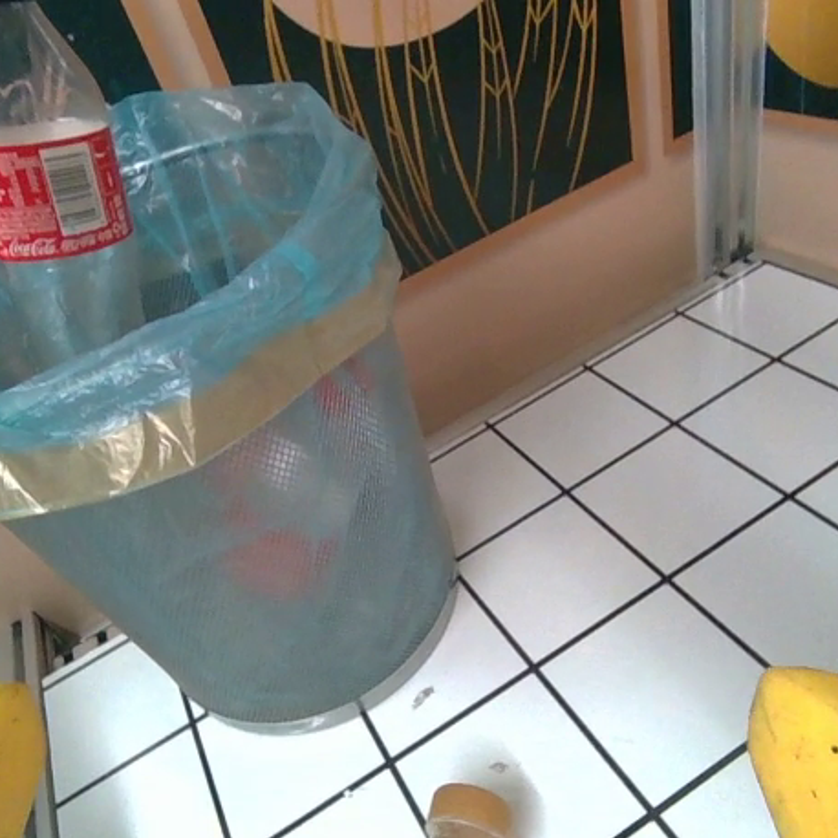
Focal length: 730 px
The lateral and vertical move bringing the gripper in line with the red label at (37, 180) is 13.3 centimetres to the left and 4.1 centimetres up.
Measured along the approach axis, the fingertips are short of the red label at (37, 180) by 22.5 centimetres.
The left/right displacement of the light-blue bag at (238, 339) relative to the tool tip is 5.0 centimetres to the left.
